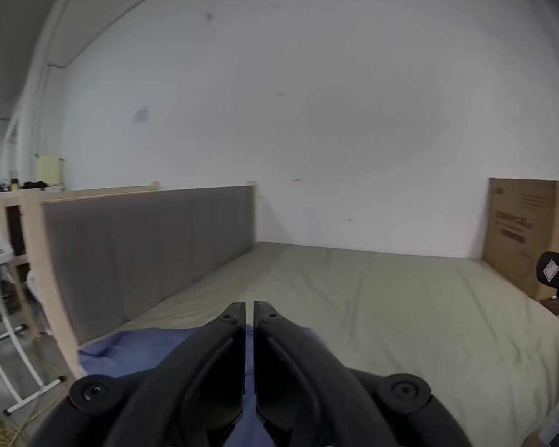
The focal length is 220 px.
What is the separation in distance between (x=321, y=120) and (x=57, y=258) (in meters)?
1.337

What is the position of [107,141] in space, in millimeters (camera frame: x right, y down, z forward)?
(-1829, -883, 1736)

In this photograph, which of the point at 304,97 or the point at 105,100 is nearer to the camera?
the point at 304,97

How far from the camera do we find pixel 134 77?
4.907 ft

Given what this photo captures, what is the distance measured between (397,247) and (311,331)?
2.994ft

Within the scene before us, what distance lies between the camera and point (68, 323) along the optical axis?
0.298m

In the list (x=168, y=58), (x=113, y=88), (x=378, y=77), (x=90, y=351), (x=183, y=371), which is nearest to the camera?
(x=183, y=371)

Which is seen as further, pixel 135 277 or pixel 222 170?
pixel 222 170

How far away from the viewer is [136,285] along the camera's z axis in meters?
0.516

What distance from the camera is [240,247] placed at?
1153 mm

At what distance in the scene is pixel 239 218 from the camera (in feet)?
3.713

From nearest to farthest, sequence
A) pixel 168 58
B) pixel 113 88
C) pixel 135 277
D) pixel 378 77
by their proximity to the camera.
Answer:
pixel 135 277 → pixel 378 77 → pixel 168 58 → pixel 113 88

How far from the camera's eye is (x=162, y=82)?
142.4 cm

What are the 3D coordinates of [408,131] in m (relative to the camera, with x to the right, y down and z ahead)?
(0.760, -0.509, 1.061)

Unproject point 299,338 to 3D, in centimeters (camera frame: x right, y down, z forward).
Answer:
(0.9, 4.5, 7.9)

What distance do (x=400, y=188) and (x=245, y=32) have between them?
149.2 centimetres

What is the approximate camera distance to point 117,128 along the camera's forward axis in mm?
1660

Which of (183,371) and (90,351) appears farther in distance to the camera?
(90,351)

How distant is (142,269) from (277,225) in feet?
3.066

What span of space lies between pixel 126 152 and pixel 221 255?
160.8 cm

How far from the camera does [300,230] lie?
1.346m

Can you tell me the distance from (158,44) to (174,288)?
217.9 centimetres

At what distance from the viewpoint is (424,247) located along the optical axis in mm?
1146
